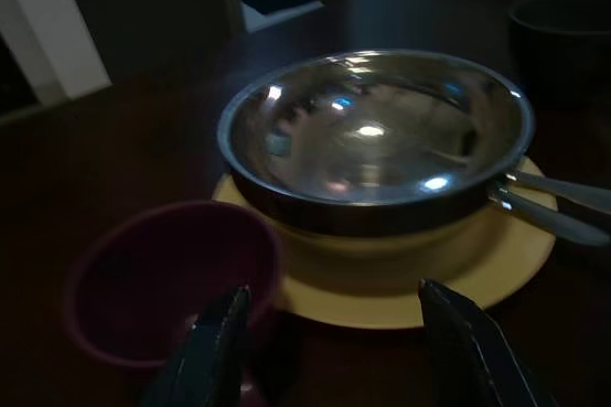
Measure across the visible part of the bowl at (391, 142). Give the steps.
Actual size ≈ 15.9 cm
Opposite edges: (222, 150), (531, 136)
Apparent size = √((531 - 222)² + (150 - 136)²) = 309 px
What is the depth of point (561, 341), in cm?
22.1
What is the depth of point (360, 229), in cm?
21.1
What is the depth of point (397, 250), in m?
0.225
